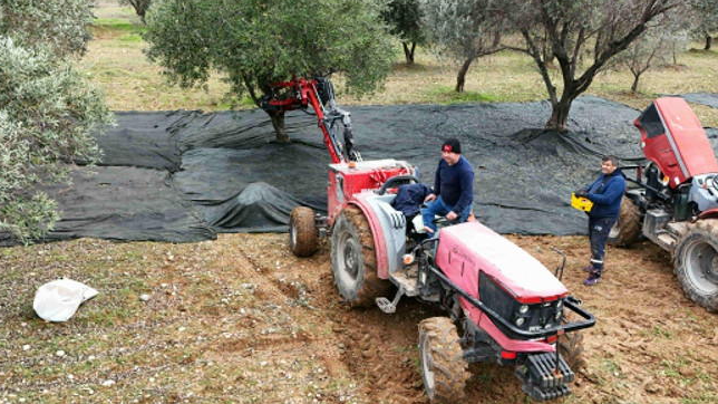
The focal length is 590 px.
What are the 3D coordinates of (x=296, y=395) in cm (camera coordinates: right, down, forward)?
(-54, 166, 513)

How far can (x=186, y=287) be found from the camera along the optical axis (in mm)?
6961

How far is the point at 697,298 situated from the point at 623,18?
7.22 meters

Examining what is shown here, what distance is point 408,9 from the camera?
2211 cm

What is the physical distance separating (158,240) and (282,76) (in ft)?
13.3

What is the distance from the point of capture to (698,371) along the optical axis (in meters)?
5.65

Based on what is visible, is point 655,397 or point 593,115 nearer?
point 655,397

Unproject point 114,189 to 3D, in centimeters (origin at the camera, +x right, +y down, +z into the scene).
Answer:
(-397, -21, 966)

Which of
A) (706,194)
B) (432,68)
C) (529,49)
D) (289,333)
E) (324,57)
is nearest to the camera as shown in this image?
(289,333)

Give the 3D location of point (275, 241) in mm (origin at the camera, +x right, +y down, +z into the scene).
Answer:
(-1178, 560, 8404)

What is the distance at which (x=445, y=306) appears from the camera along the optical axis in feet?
18.1

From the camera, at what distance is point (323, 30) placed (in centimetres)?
1029

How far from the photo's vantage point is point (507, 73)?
22567 mm

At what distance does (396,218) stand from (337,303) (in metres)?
1.40

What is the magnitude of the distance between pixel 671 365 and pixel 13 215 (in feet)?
20.9

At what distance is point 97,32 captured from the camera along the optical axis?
2938 centimetres

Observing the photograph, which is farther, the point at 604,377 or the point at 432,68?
the point at 432,68

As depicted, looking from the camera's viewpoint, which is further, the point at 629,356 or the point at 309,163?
the point at 309,163

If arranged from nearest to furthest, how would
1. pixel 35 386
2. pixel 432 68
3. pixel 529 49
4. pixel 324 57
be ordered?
pixel 35 386 → pixel 324 57 → pixel 529 49 → pixel 432 68

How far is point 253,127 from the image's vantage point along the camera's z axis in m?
13.2

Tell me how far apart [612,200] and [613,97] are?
1284cm

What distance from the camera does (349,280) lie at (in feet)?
21.6

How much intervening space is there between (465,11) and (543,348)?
9.76 m
